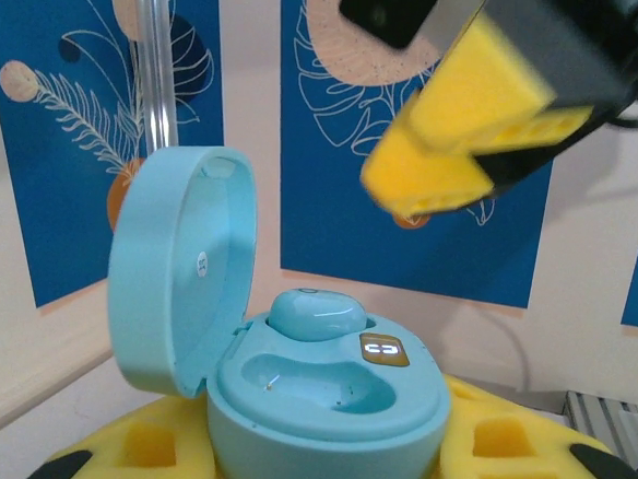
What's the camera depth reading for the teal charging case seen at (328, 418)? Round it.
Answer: Close to 6 cm.
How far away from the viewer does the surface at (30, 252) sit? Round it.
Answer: The depth is 60 cm.
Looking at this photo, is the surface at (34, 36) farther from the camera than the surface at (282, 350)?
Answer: yep
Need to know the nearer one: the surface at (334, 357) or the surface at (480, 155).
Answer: The surface at (334, 357).
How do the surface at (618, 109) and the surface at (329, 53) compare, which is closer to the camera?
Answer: That would be the surface at (618, 109).
